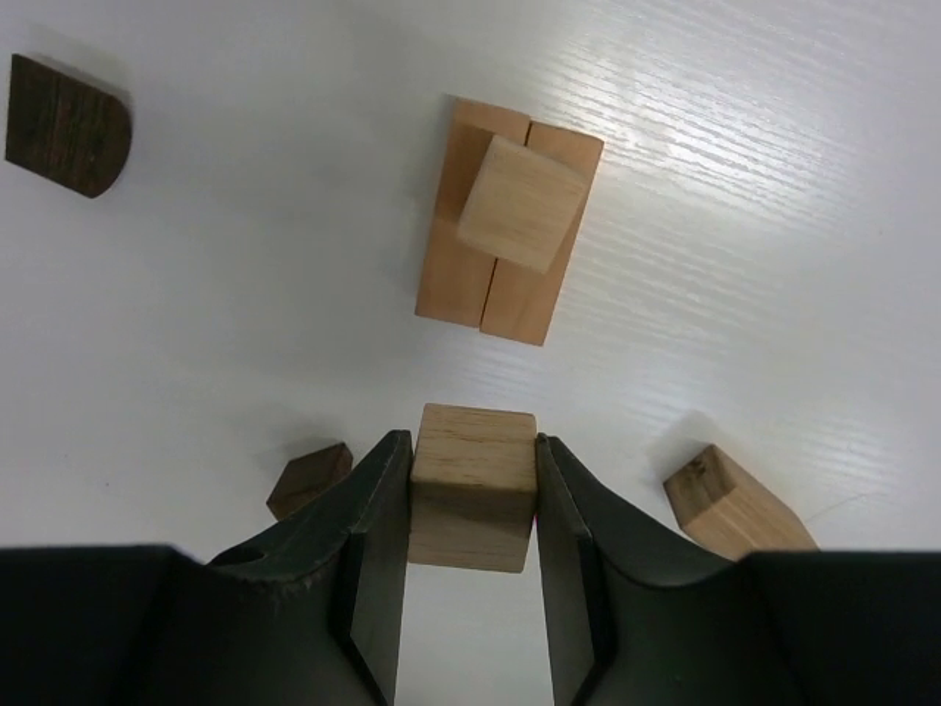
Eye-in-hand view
- gripper opening for the top tan block at (527, 197): 3.0 centimetres
- farther object (the dark brown block at (66, 125) | the light tan block at (475, 455)): the dark brown block
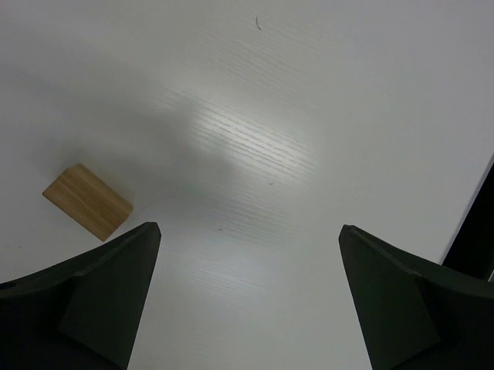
- gripper opening for the small brown block: 3.7 centimetres
